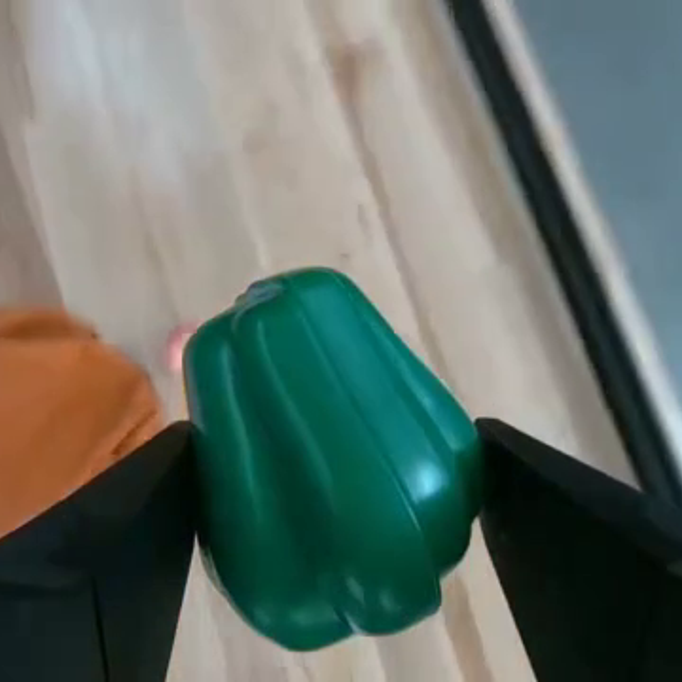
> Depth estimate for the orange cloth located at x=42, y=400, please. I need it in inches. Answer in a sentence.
The distance from the camera to the orange cloth located at x=42, y=400 is 15 inches.
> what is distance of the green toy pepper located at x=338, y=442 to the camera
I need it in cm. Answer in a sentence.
The green toy pepper located at x=338, y=442 appears at a camera distance of 8 centimeters.
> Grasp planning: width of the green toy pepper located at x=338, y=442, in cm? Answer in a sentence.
The green toy pepper located at x=338, y=442 has a width of 4 centimeters.
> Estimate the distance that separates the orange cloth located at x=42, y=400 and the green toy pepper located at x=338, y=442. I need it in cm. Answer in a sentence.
The distance separating the orange cloth located at x=42, y=400 and the green toy pepper located at x=338, y=442 is roughly 34 centimeters.
